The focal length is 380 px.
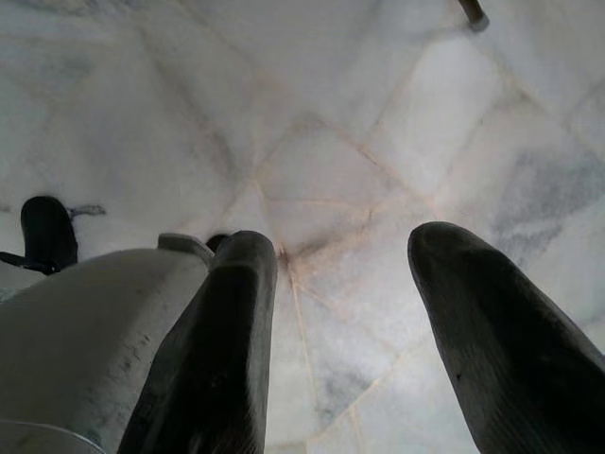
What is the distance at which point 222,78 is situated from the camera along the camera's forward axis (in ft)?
2.006

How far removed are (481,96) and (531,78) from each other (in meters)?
0.093

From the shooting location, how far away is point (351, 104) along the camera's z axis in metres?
0.627

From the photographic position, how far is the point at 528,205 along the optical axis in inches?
25.91

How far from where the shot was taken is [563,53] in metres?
0.645

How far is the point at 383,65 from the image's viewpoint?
62.7cm

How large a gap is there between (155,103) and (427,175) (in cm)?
46.1

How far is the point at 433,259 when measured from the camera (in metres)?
0.088

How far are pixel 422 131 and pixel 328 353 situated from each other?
40.5 centimetres

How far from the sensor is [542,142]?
2.142 feet

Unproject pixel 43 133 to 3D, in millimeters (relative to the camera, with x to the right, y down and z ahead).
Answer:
(-410, -141, 599)

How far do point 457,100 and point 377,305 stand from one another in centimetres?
37.0

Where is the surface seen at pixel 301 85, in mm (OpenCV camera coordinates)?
(-2, -223, 620)

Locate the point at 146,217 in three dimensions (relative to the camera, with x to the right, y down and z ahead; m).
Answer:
(-0.253, -0.009, 0.616)

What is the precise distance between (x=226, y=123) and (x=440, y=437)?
0.654 m

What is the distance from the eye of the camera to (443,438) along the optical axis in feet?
2.189

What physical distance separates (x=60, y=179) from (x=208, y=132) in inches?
9.66

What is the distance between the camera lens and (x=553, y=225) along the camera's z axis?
2.173ft
